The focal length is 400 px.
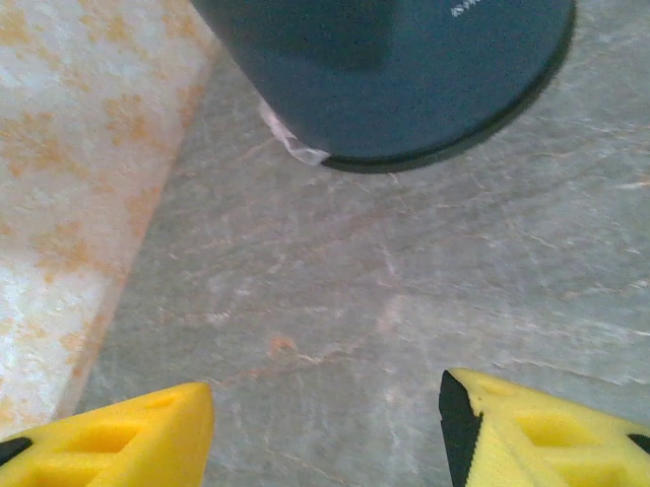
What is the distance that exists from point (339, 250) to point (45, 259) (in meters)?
0.255

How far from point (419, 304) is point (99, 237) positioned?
30.5 cm

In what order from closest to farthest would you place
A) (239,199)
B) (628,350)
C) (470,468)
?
1. (470,468)
2. (628,350)
3. (239,199)

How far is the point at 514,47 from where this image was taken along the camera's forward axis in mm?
215

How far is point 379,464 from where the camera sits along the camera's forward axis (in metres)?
0.209

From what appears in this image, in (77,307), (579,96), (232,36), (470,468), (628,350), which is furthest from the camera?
(77,307)

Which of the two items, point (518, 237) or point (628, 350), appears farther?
point (518, 237)

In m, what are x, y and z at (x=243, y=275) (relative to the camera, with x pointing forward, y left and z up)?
(0.297, 0.057, -0.023)

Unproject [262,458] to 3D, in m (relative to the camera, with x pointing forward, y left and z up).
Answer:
(0.236, 0.034, -0.127)

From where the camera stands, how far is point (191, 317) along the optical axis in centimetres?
30.3

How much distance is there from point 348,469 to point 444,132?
0.203 m

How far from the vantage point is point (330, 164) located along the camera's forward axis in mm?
299

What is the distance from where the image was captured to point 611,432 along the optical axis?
6.1 cm

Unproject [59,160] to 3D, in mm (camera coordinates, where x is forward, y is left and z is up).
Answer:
(340, 224, 72)

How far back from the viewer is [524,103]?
0.250 meters

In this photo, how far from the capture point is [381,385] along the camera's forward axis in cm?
22.4

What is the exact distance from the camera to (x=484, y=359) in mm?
207

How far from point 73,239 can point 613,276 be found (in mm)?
401

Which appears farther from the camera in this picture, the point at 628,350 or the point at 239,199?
the point at 239,199

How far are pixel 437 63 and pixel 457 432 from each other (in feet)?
0.608

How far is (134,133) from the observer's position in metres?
0.400

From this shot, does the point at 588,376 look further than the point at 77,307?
No
